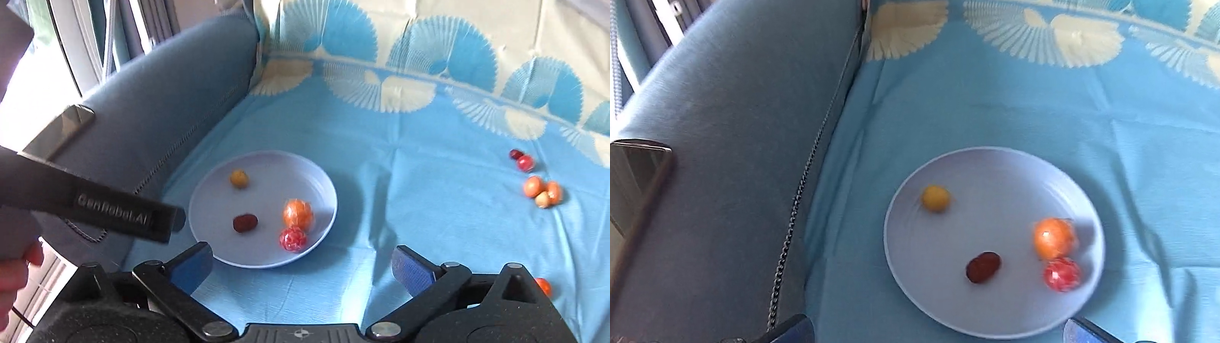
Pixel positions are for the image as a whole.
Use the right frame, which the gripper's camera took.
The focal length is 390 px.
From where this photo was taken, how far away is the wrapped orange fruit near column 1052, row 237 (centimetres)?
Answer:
~31.9 centimetres
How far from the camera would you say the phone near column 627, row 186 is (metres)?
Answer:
~0.188 metres
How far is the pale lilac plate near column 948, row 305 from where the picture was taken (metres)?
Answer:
~0.307 metres
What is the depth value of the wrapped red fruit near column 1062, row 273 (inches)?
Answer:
~12.1 inches
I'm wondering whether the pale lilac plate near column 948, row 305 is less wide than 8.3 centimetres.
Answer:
nope
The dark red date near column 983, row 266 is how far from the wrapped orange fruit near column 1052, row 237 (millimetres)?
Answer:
~64 millimetres
